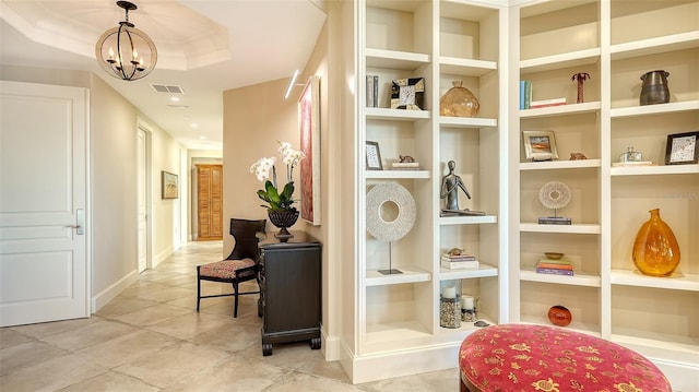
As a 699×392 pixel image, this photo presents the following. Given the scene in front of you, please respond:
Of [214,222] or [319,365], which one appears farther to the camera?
[214,222]

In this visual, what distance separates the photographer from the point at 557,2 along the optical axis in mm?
2488

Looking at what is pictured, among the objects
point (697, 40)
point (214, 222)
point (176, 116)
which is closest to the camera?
point (697, 40)

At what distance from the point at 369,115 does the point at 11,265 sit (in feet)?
12.4

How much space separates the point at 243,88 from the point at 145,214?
3078 mm

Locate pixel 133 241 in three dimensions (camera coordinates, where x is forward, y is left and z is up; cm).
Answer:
(503, 313, -67)

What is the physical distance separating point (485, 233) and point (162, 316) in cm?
330

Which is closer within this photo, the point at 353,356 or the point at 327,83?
the point at 353,356

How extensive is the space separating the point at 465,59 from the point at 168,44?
291cm

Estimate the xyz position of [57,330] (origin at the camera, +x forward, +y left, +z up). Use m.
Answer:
(3.23, 2.73, -1.25)

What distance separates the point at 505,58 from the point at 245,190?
10.6 feet

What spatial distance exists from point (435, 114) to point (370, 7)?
0.96m

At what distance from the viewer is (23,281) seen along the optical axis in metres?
3.39

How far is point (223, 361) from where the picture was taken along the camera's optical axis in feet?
8.46

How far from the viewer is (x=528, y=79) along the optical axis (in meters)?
2.70

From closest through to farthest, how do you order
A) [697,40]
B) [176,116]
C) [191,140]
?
[697,40]
[176,116]
[191,140]

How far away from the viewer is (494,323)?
2.55m

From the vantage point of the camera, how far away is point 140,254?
5.66 m

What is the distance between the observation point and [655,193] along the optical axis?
2.38 meters

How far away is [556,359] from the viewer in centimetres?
141

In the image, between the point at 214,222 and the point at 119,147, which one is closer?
the point at 119,147

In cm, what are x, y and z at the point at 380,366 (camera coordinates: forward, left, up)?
(231, -21, -113)

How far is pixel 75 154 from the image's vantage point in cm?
356
